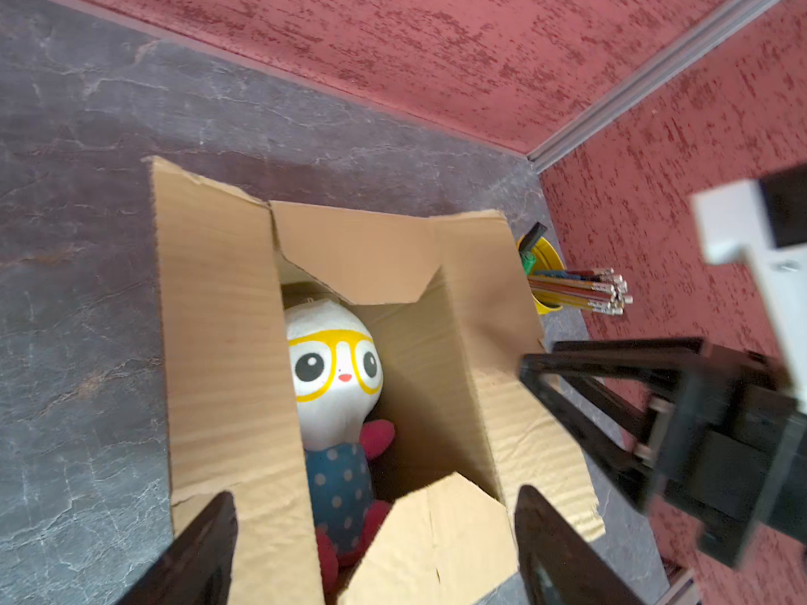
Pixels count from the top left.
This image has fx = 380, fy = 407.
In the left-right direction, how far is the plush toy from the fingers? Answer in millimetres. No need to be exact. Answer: Left by 27mm
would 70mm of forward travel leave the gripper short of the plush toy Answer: Yes
